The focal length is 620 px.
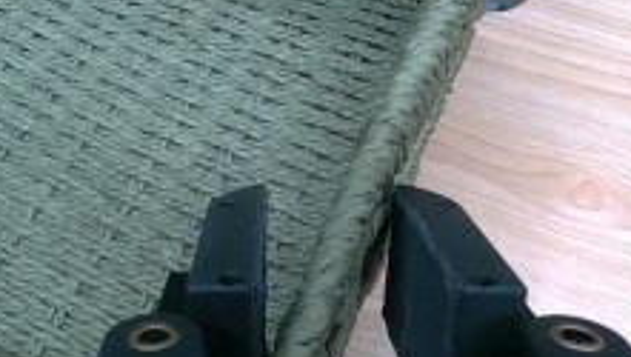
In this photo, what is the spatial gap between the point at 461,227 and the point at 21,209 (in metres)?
0.17

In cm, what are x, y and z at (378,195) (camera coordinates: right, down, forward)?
(1.1, 0.3, 11.3)

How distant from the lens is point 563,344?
72mm

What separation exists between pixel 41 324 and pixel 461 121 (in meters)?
0.17

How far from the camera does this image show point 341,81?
0.25m

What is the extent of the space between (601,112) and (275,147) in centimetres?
13.1

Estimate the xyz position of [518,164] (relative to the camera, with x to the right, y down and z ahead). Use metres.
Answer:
(0.075, -0.005, 0.238)

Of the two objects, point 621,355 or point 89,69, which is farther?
point 89,69

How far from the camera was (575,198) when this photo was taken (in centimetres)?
23.1

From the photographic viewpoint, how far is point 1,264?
196mm

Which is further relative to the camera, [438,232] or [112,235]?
[112,235]

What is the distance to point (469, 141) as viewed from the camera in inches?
9.54

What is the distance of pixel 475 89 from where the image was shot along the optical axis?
0.842 ft

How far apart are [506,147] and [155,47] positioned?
0.14 m

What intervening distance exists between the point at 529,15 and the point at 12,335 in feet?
0.80

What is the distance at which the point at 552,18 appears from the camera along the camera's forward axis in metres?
0.29

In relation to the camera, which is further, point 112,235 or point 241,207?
point 112,235

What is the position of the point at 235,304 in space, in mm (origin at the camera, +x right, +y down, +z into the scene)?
(-10, 16, 79)

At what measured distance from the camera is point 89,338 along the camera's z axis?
0.594 feet

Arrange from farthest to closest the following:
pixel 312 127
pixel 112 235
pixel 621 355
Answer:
pixel 312 127 → pixel 112 235 → pixel 621 355

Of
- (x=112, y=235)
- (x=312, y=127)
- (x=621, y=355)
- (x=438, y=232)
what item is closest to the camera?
(x=621, y=355)

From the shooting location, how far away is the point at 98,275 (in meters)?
0.20

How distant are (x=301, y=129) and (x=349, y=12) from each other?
65 mm
